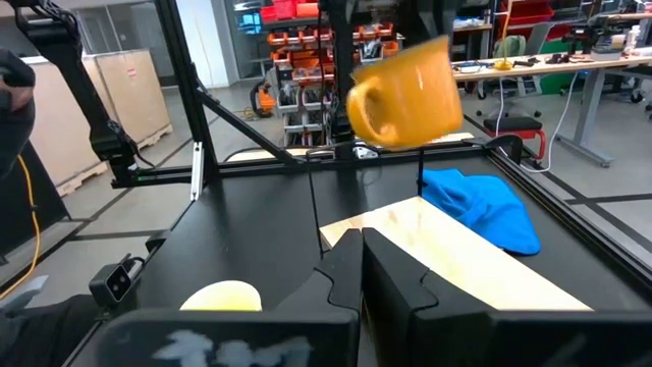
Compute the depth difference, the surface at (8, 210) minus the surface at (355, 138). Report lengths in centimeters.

120 cm

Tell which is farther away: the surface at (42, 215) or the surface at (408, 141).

the surface at (42, 215)

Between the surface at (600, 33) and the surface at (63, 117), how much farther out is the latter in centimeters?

56 cm

